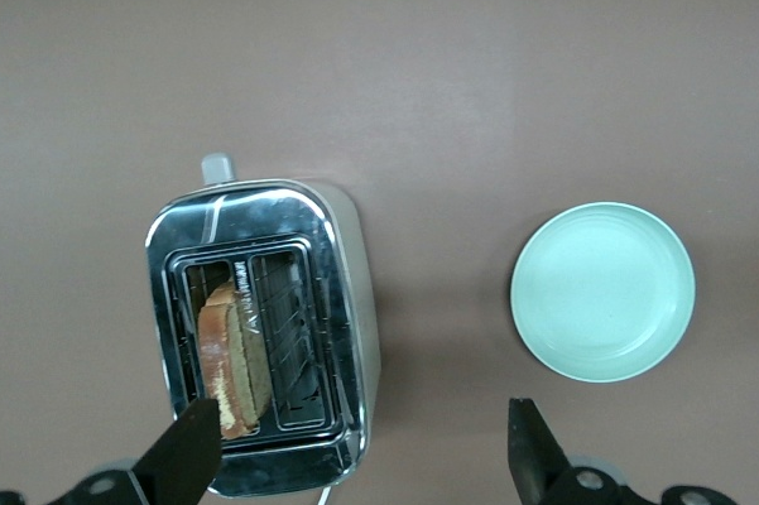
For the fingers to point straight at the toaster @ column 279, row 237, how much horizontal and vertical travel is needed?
7.8 cm left, then 3.4 cm up
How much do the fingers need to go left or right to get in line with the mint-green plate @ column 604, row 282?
24.0 cm right
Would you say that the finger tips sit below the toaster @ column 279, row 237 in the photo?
yes
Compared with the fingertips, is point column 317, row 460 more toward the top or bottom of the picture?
bottom
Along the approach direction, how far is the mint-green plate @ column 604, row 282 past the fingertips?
37.6 cm
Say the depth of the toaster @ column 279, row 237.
36.9 cm
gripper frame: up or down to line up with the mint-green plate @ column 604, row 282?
down
